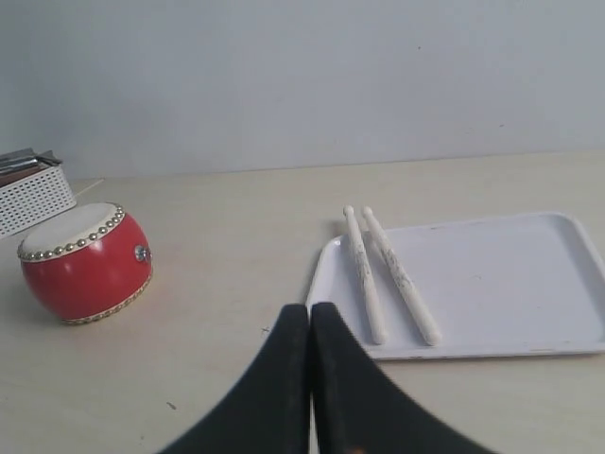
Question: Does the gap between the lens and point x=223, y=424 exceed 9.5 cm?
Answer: no

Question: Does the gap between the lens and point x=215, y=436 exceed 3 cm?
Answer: yes

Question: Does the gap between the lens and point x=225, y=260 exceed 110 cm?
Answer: no

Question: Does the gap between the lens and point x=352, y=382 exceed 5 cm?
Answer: yes

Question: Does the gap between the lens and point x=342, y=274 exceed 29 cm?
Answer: yes

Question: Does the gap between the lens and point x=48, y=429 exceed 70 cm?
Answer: no

